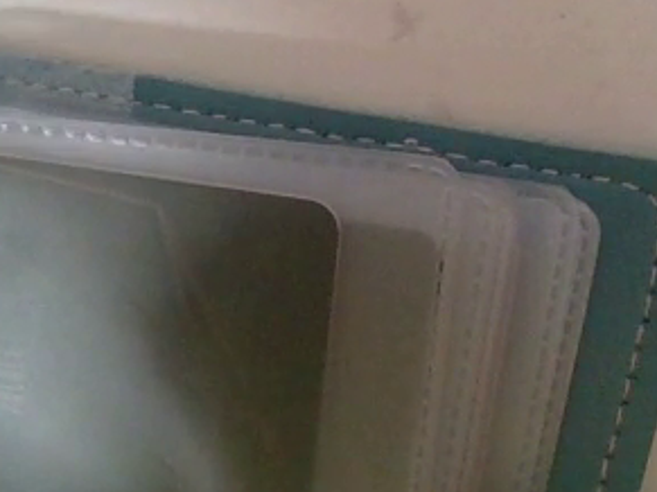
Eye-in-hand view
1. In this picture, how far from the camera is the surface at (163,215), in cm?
8.7 cm.
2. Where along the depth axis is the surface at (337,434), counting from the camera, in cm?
8.9 cm.
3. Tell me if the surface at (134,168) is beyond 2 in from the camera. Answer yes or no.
Yes.
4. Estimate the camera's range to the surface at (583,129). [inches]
3.4 in.
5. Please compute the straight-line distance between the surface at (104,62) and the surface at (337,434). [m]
0.046 m.
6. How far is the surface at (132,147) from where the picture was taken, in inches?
3.4 in.
